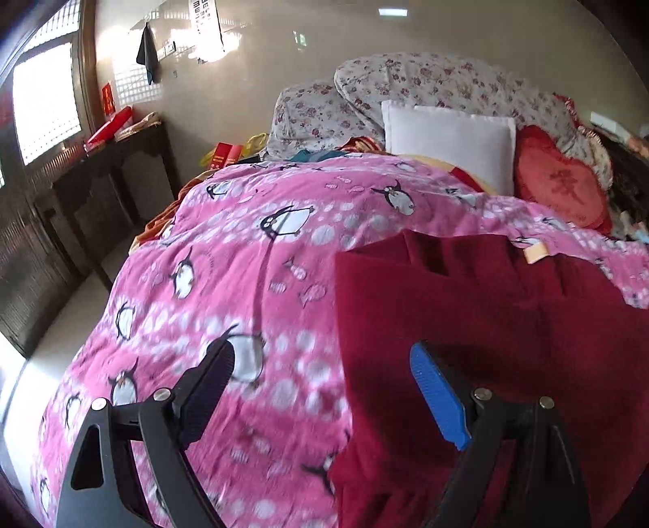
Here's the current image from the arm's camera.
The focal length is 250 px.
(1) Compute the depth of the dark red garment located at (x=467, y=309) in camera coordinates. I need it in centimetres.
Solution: 13.5
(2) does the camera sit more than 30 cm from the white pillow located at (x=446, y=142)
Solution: Yes
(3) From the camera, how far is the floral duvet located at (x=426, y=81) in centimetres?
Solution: 54.2
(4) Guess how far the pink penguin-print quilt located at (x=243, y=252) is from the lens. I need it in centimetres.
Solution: 21.5
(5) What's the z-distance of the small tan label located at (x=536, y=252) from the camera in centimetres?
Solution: 17.2
